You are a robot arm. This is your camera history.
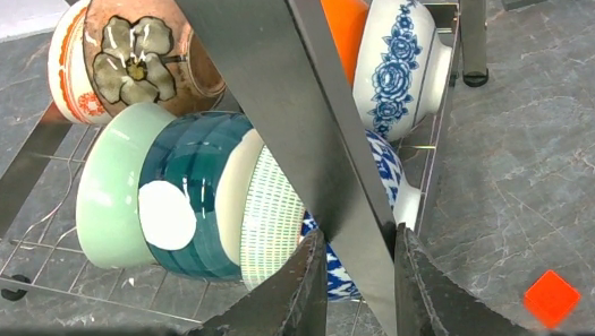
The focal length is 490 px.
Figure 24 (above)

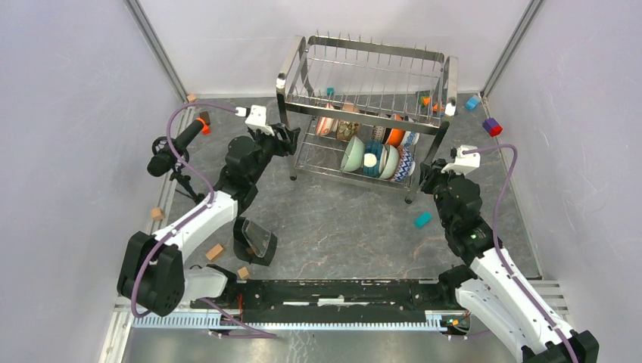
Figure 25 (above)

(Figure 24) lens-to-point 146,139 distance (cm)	32.0
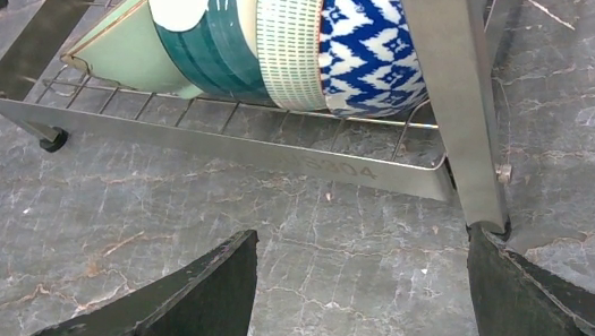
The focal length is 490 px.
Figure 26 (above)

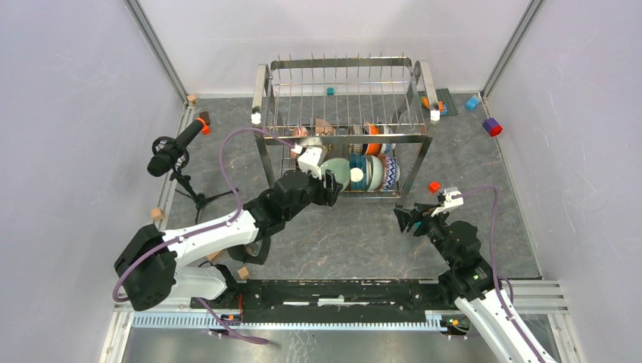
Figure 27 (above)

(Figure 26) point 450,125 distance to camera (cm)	17.3
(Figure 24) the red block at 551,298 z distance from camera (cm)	28.7
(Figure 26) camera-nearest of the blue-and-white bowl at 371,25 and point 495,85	blue-and-white bowl at 371,25
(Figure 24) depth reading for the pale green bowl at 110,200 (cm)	30.0
